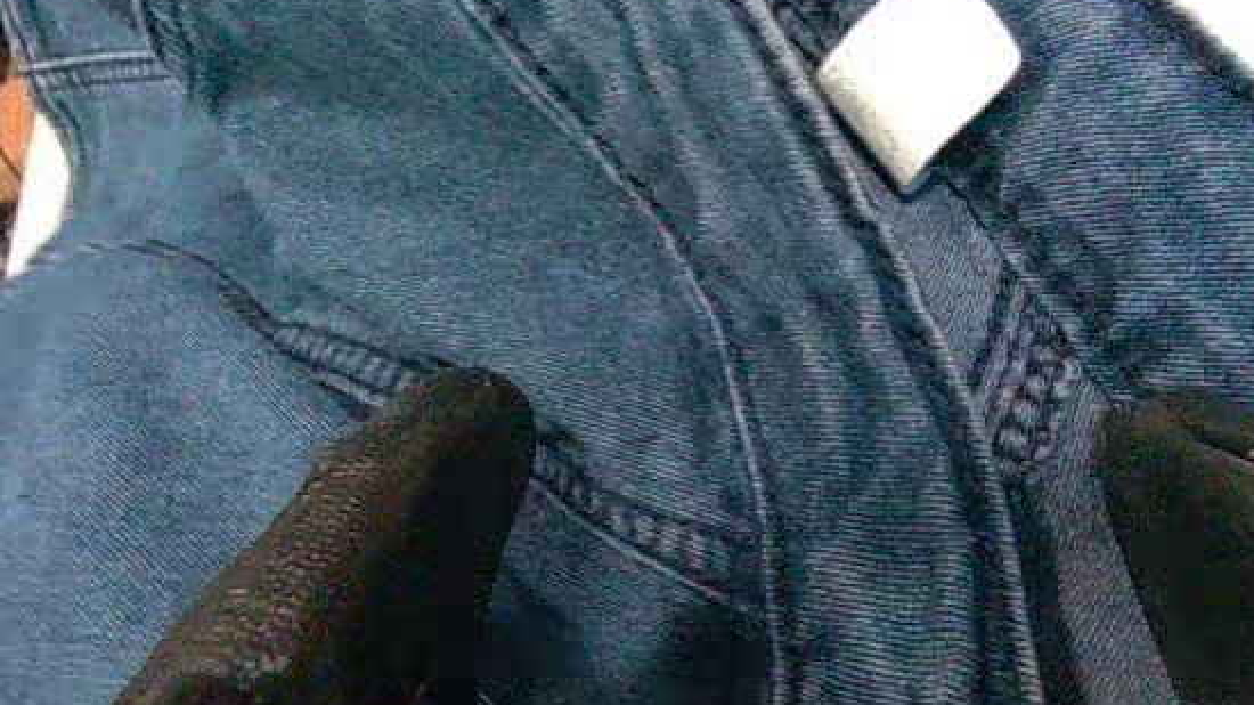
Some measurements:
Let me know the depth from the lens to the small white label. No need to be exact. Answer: The camera is 104 millimetres from the small white label.
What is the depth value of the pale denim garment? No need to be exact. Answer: 125 millimetres from the camera.
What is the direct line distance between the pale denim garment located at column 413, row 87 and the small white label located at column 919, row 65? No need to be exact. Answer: I'd say 68 millimetres.
